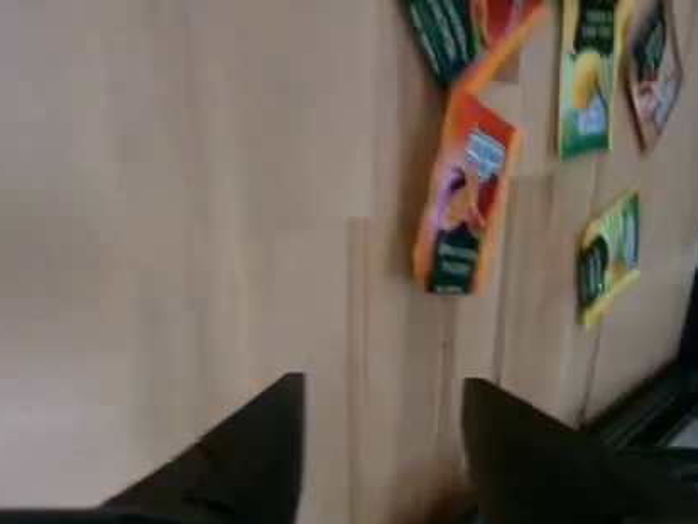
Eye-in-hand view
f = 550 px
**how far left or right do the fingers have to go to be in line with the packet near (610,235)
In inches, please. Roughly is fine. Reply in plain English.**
Looks like 6in right.

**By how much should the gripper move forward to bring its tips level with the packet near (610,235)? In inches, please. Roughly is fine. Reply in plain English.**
9in or so.

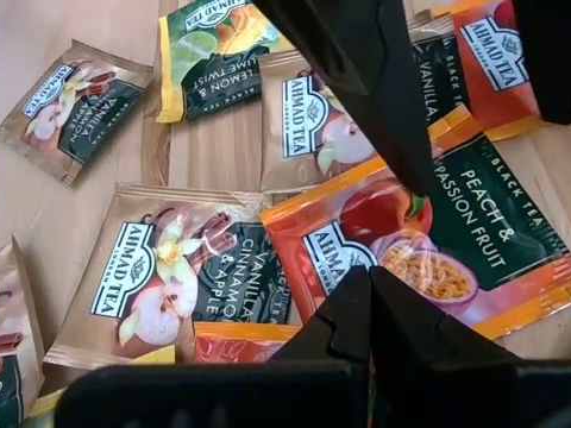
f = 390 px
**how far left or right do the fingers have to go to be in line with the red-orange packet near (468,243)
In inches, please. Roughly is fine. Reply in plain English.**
Looks like 1in right.

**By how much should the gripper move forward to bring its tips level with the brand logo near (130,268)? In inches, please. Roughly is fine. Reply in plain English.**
1in or so.

